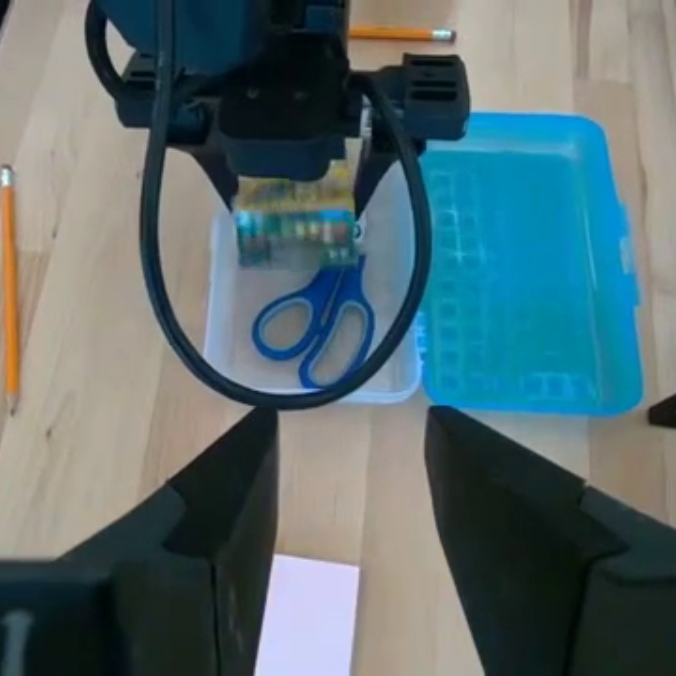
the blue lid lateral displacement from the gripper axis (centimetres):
right: 15.6
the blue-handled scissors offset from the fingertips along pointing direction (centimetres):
29.1
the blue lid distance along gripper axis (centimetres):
32.2
